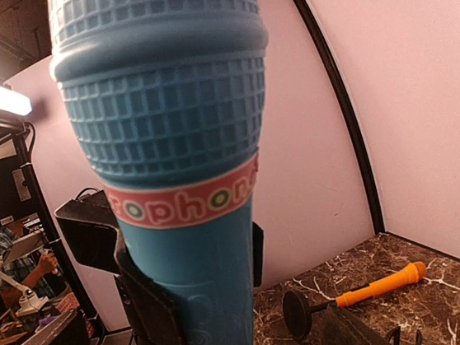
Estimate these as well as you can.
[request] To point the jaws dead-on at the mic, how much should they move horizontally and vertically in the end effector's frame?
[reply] Move 0.3 inches to the left and 3.4 inches up to align with the mic.
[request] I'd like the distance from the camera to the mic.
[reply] The depth is 1.6 inches.
